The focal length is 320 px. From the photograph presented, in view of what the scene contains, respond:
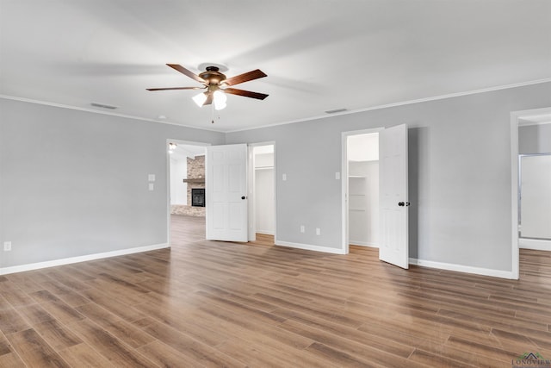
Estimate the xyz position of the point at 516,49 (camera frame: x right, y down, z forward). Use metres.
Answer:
(2.22, -1.23, 2.97)

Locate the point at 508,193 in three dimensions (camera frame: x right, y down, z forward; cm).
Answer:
(292, 12, 405)

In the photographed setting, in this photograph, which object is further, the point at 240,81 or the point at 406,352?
the point at 240,81

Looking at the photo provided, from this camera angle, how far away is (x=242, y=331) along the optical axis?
2629mm

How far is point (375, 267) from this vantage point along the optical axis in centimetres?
462

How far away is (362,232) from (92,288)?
15.1 feet

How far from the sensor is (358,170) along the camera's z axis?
6426mm

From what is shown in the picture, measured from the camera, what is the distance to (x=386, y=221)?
4.92 m

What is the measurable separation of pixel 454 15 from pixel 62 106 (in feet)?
17.1

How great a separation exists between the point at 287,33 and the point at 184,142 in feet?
14.5

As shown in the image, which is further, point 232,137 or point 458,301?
point 232,137

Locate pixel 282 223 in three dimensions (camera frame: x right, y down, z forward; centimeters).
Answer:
(14, 78, 634)

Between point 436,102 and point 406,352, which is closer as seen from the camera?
point 406,352

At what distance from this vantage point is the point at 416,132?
475 cm

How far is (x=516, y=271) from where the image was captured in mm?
3996

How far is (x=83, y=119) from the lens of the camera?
514 cm

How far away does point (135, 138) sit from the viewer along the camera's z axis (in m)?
5.77

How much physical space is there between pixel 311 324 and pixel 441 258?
2699 millimetres

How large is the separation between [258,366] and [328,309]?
44.4 inches

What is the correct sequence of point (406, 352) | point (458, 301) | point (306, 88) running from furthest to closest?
point (306, 88), point (458, 301), point (406, 352)

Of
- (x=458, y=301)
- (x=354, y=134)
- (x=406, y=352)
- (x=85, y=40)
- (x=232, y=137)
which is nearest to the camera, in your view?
(x=406, y=352)

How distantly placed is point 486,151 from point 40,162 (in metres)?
6.19

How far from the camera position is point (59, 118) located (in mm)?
4891
